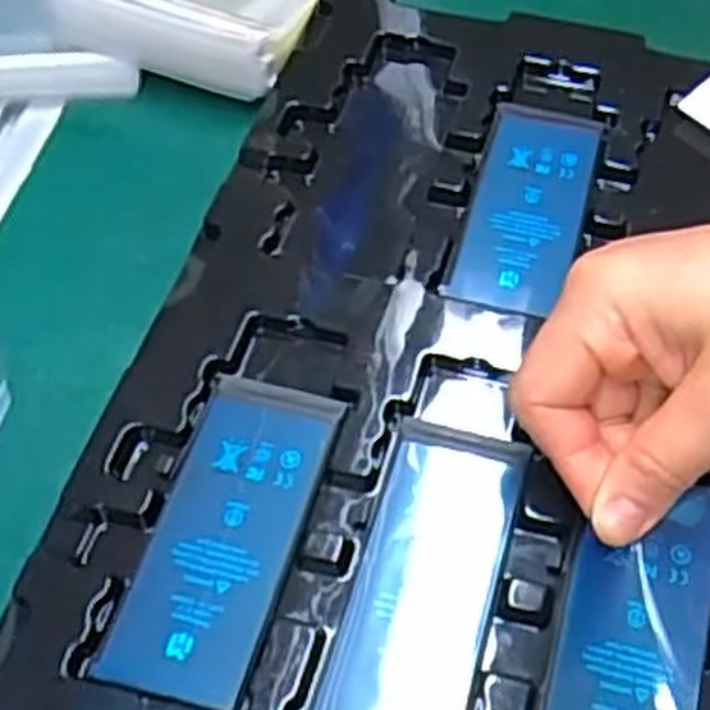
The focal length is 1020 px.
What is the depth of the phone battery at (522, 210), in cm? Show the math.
Edge pixels: (558, 114), (498, 311)
True span: about 7.9 cm
Span in the image = sqrt((558 - 498)^2 + (311 - 114)^2) = 206 px
Distance from the camera = focal length * true span / span in the image = 1020 * 7.9 / 206 = 39.1 cm
